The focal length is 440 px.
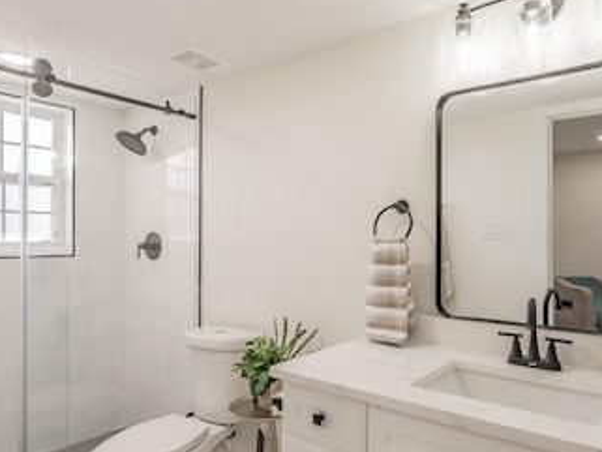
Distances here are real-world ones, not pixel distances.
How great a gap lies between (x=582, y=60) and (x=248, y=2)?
1.15 metres

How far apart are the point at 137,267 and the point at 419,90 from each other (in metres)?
1.92

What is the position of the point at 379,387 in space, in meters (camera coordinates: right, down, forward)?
(0.22, 0.44, 1.17)

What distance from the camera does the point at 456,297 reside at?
5.28 feet

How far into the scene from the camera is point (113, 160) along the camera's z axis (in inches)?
106

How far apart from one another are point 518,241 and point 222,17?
4.57ft

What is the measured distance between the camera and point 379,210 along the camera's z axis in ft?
5.90

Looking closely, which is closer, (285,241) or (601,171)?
(601,171)

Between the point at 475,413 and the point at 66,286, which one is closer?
the point at 475,413

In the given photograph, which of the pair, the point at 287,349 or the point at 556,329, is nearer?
the point at 556,329

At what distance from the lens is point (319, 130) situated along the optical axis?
79.1 inches

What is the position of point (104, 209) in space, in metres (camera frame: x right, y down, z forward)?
(-1.14, -0.09, 2.65)

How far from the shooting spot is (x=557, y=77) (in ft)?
4.69

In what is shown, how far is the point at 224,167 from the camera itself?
2.39 meters

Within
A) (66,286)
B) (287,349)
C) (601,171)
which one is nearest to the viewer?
(601,171)

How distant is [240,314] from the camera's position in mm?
2288

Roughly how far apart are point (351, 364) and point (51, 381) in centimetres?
180

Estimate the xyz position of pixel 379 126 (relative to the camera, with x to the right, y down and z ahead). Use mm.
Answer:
(326, -396, 1824)

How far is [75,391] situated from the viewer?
2462mm

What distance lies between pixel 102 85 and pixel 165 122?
37 centimetres

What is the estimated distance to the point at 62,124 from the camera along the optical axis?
247 cm

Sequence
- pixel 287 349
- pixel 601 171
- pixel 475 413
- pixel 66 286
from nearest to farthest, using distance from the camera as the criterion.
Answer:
pixel 475 413, pixel 601 171, pixel 287 349, pixel 66 286

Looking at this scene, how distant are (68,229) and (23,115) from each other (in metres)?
0.61
